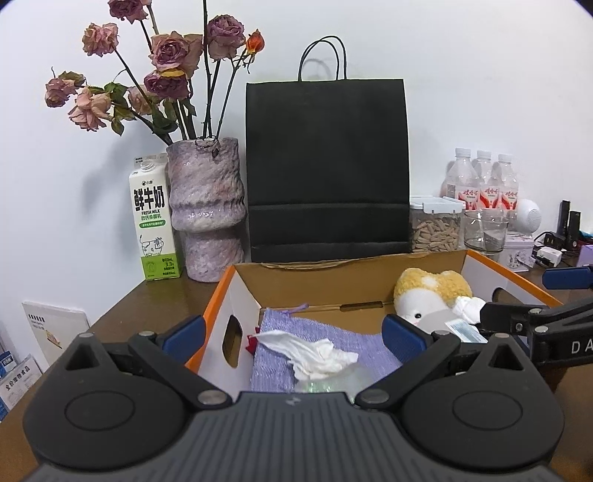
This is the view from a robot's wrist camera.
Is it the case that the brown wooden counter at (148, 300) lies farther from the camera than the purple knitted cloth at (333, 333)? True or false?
true
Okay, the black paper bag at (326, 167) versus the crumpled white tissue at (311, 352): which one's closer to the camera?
the crumpled white tissue
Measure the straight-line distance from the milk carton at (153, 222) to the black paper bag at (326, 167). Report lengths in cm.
31.8 centimetres
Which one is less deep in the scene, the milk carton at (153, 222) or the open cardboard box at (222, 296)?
the open cardboard box
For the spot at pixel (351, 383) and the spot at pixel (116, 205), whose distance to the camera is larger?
the spot at pixel (116, 205)
